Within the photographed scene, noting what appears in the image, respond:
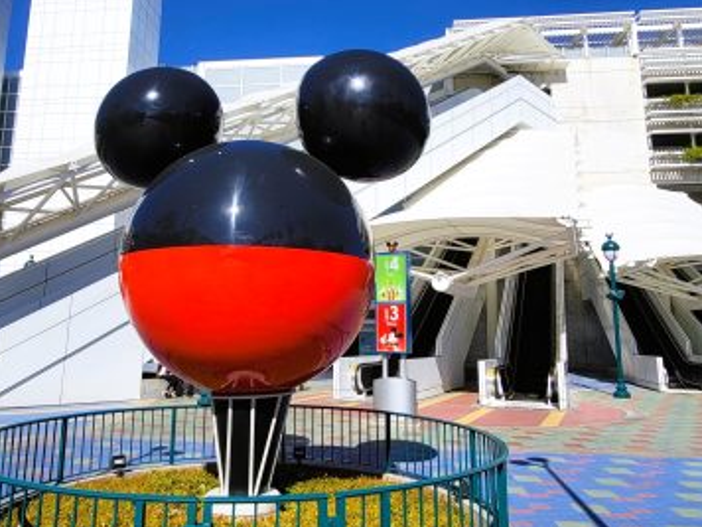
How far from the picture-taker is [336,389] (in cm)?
2136

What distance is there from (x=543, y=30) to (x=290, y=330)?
51353mm

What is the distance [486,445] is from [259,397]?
2637 millimetres

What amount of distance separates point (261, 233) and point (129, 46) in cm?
4295

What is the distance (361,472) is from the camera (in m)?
7.86

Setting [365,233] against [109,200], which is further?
[109,200]

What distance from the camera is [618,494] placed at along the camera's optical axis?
868 centimetres

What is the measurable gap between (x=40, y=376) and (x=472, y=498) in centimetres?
1566

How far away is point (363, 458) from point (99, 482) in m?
4.21

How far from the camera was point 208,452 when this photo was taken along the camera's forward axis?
34.9 feet

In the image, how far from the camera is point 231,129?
22821 millimetres

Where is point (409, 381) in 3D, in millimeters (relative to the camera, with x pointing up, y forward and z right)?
(-2602, 14064, 1247)

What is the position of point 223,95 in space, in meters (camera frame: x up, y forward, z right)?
(13.37, 48.18, -10.22)

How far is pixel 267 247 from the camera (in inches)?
191

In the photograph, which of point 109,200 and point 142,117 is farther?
point 109,200

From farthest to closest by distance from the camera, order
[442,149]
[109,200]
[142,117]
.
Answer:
[442,149] → [109,200] → [142,117]

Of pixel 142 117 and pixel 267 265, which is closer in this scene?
pixel 267 265

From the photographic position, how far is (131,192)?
2170cm

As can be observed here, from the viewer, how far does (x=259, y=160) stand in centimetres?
526

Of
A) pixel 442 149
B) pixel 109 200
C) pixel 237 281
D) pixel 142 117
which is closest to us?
pixel 237 281

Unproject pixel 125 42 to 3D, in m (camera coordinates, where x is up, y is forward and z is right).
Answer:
(15.47, 41.77, -15.87)

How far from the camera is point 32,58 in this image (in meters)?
41.8

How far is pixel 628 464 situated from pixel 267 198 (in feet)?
28.3
